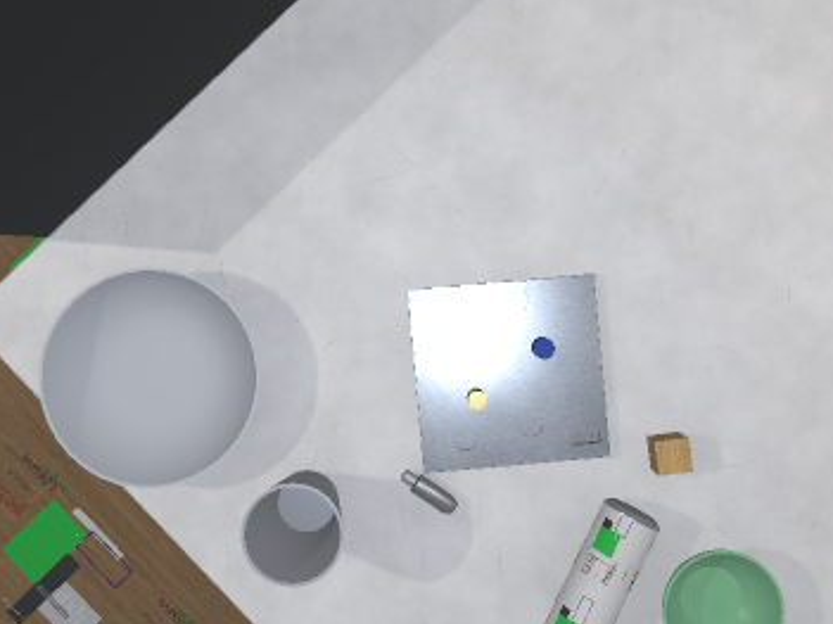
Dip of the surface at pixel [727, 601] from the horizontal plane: 1°
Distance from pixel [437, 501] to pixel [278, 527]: 14.3 centimeters
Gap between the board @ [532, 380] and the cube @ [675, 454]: 3.6 centimeters
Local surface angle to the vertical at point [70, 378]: 41°
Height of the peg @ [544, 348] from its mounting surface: 1.6 centimeters
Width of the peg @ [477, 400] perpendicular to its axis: 1.7 centimeters
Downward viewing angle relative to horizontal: 87°
